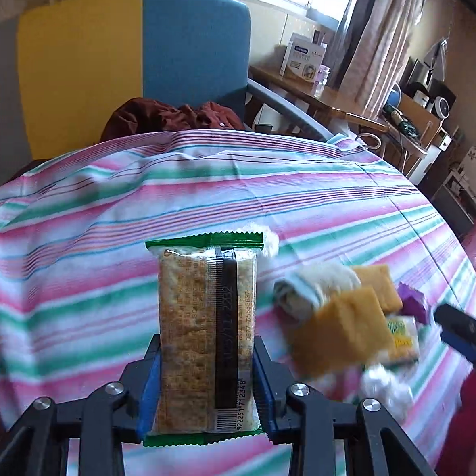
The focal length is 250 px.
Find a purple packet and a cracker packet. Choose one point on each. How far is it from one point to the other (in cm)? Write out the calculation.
Purple packet: pixel (414, 302), depth ≈ 22.2 cm
Cracker packet: pixel (206, 272), depth ≈ 11.0 cm
Gap across the image ≈ 25.8 cm
Depth gap = 22.2 - 11.0 = 11.2 cm
Straight-line distance = √(gap across the image² + depth gap²) = √(25.8² + 11.2²) = 28.1 cm
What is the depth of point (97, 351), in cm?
17.9
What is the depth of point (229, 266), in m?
0.110
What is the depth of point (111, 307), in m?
0.201
